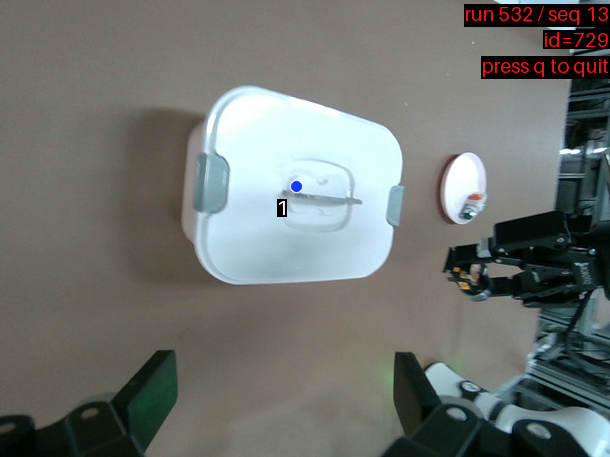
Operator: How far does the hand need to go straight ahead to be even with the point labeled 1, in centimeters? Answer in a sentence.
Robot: Counting only the direction the gripper points, the point labeled 1 is ahead of the jaw tips by 32.2cm.
